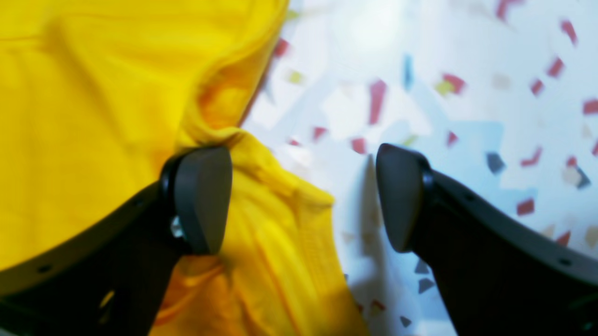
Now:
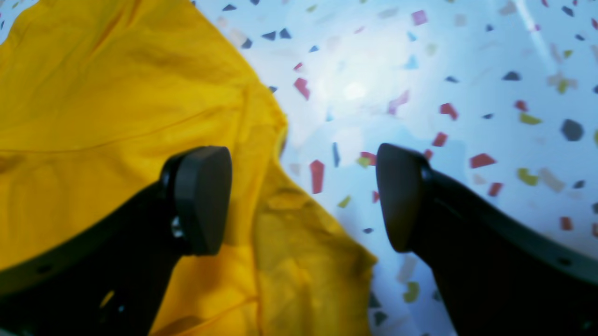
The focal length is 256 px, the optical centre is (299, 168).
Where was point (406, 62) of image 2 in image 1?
out of view
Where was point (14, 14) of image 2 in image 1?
out of view
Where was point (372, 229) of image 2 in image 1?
hidden
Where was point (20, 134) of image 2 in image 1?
out of view
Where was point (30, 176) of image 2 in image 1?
out of view
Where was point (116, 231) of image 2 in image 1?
on the gripper
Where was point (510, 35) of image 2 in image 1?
out of view
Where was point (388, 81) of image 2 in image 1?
out of view
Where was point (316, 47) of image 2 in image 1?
out of view
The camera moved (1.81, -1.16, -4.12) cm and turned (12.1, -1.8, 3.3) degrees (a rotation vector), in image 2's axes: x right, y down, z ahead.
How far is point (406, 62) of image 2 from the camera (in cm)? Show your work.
Match in image 1: out of view, so can't triangulate
Depth by eye ~ 15.7 cm
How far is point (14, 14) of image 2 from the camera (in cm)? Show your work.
Match in image 1: out of view, so can't triangulate
Depth by eye ~ 18.4 cm
